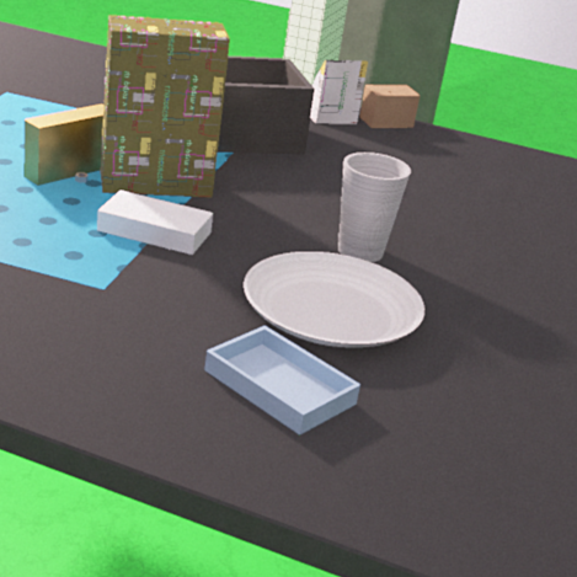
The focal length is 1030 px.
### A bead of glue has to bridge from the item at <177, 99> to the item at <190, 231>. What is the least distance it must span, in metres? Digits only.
0.043

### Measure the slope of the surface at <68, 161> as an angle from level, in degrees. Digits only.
90

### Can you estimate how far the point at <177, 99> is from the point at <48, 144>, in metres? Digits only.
0.154

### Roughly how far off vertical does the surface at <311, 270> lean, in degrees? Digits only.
58

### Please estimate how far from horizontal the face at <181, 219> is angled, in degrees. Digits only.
0

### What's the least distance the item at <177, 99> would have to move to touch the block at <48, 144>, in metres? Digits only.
0.004

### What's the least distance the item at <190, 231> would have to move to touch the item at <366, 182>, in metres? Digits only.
0.135

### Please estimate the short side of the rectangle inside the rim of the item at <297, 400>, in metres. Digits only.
0.064

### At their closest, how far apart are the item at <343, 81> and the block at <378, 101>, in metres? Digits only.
0.015

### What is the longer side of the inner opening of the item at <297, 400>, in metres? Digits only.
0.104

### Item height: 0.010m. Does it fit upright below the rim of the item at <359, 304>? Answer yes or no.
yes

